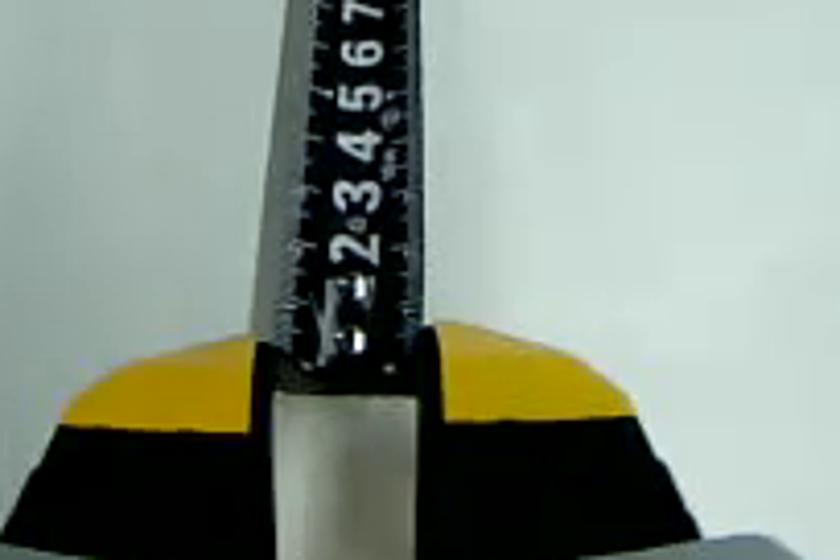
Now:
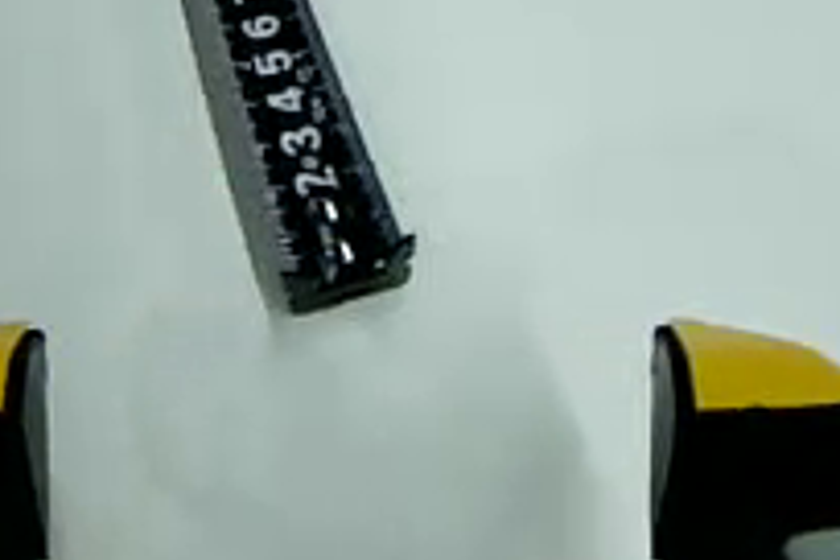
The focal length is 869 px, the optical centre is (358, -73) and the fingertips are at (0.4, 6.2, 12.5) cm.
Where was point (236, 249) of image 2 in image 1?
[245, 297]
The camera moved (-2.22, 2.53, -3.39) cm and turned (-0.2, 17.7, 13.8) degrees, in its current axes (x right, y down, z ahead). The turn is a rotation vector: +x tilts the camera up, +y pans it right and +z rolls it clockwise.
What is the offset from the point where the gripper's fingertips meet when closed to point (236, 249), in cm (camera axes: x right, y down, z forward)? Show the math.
Same point in image 1: (245, 297)
Lens distortion: too large to triangulate
Depth by eye ≈ 16.7 cm
Right of the camera ≈ -2.5 cm
Down from the camera ≈ 6.5 cm
Offset = (right, down, depth) - fingertips = (-2.5, 6.5, 16.7) - (0.4, 6.2, 12.5) = (-2.9, 0.3, 4.2) cm
Between the fingers? no
